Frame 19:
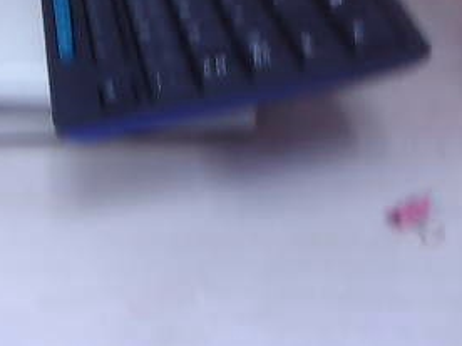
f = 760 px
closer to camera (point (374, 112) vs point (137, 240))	Point (137, 240).
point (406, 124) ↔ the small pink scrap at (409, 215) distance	0.066 metres.
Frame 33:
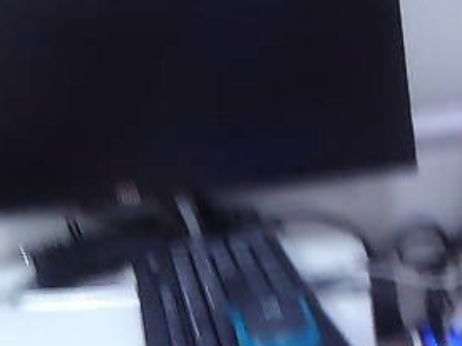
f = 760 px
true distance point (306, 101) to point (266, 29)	0.075 metres.
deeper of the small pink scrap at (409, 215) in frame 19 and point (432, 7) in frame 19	Point (432, 7) in frame 19.
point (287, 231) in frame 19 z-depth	0.329 metres.
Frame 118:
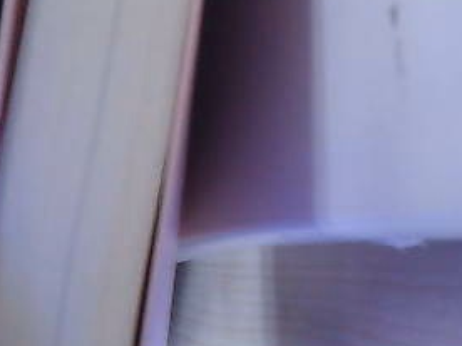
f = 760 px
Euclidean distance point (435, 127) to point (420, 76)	0.007 metres.
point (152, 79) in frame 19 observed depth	0.293 metres.
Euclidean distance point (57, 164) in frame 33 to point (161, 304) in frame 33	0.199 metres.
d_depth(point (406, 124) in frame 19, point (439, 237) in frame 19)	0.062 metres.
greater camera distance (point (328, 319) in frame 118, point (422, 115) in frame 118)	Point (328, 319) in frame 118.
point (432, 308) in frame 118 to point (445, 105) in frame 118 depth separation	0.102 metres.
